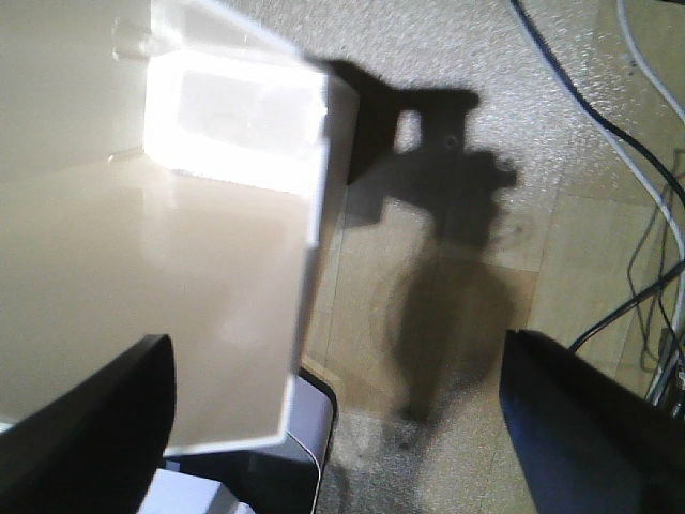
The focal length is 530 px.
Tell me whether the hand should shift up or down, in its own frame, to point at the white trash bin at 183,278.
down
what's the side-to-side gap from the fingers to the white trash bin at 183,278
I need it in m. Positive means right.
-0.113
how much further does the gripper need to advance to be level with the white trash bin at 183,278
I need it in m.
0.242
